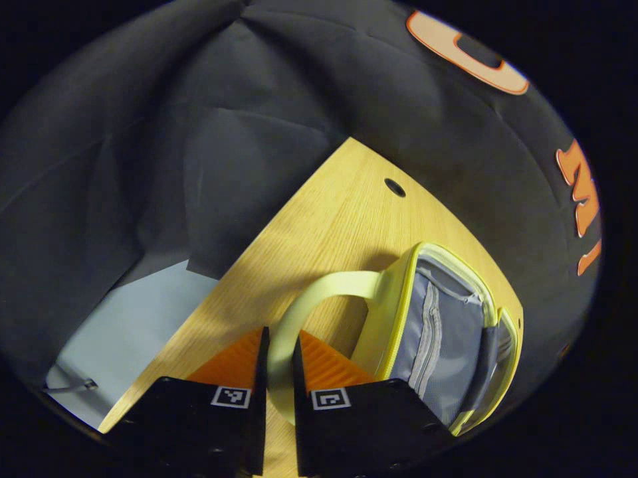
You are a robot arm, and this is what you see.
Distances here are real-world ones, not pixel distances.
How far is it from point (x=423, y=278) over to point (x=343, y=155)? About 32.4 cm, straight-line.
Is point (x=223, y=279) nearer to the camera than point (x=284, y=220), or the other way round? Point (x=223, y=279).
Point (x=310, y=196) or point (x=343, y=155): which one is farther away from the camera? My answer is point (x=343, y=155).
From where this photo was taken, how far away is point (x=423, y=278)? 23.1 cm, roughly.
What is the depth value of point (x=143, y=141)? About 32.3 cm from the camera.
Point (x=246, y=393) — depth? 5.8 cm from the camera.
